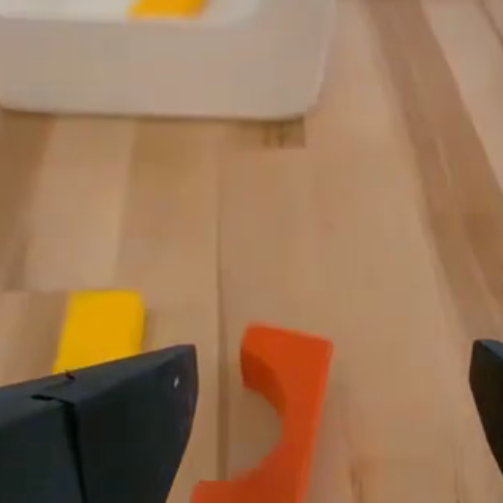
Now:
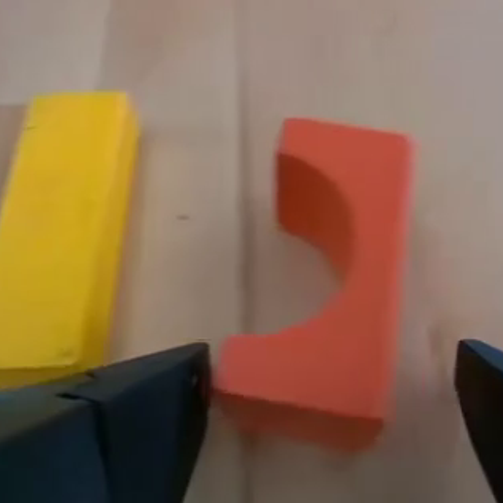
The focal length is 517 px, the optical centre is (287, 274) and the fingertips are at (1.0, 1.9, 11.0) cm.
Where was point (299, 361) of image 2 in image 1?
[250, 499]
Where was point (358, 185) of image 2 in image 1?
[294, 375]
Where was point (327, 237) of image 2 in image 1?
[275, 397]
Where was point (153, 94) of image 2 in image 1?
[155, 287]
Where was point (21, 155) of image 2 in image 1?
[64, 340]
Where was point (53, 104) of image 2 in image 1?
[86, 299]
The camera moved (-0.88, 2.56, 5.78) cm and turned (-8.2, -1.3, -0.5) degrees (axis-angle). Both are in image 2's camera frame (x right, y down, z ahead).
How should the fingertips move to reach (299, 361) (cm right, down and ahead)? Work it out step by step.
Match in image 1: (250, 499)
Lens distortion: small
With the camera's turn undone = (250, 499) rotated by (8.2, 1.3, 0.5) degrees = (262, 415)
Disparity in y = 415 - 361 = 54 px
Pixels from centre = 415 - 274 = 141 px
Depth = (focal length · move down - pixels from centre · move ahead) / disparity = (517 · 2.56 - 141 · 5.78) / 54 = (1323.52 - 814.98) / 54 = 508.54 / 54 = 9.4 cm
Right of the camera = (x - centre x) · depth / focal length = (299 - 287) · 9.4 / 517 = 0.2 cm
Down from the camera = (y - centre y) · depth / focal length = (361 - 274) · 9.4 / 517 = 1.6 cm
Offset = (right, down, depth) - fingertips = (0.2, 1.6, 9.4) - (1.0, 1.9, 11.0) = (-0.8, -0.3, -1.6) cm
Would closing now pinch that exact spot? yes
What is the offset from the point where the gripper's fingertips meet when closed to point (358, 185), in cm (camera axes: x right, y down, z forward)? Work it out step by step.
Match in image 1: (294, 375)
Lens distortion: small
With the camera's turn undone = (294, 375) rotated by (8.2, 1.3, 0.5) degrees = (305, 300)
Disparity in y = 300 - 185 = 115 px
Pixels from centre = 300 - 274 = 26 px
Depth = (focal length · move down - pixels from centre · move ahead) / disparity = (517 · 2.56 - 26 · 5.78) / 115 = (1323.52 - 150.28) / 115 = 1173.24 / 115 = 10.2 cm
Right of the camera = (x - centre x) · depth / focal length = (358 - 287) · 10.2 / 517 = 1.4 cm
Down from the camera = (y - centre y) · depth / focal length = (185 - 274) · 10.2 / 517 = -1.8 cm
Offset = (right, down, depth) - fingertips = (1.4, -1.8, 10.2) - (1.0, 1.9, 11.0) = (0.4, -3.7, -0.8) cm
Would closing now pinch that exact spot? no
